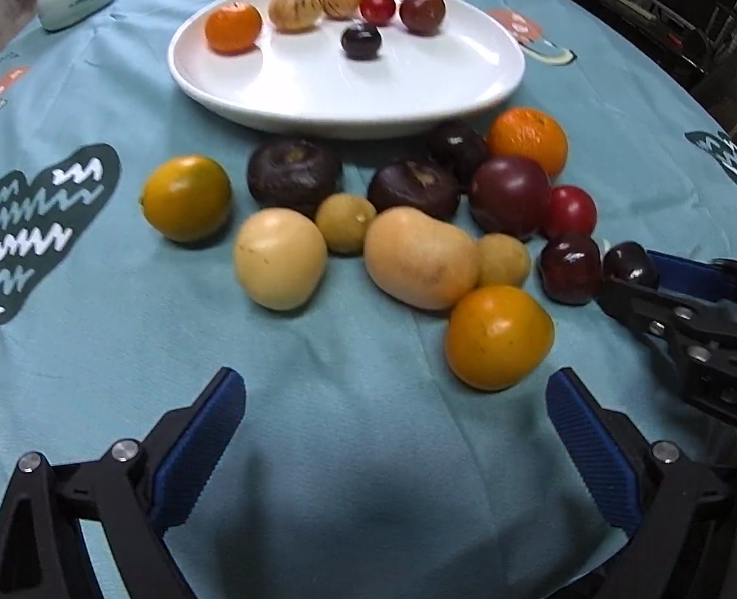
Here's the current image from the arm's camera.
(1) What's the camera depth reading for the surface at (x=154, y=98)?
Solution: About 8.7 inches.
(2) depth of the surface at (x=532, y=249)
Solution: Roughly 6.9 inches from the viewpoint.
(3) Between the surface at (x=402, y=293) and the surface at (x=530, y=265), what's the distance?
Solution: approx 2.4 inches
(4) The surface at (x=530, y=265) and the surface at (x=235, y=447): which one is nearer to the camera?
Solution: The surface at (x=235, y=447) is in front.
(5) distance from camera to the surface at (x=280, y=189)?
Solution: 6.4 inches, roughly.
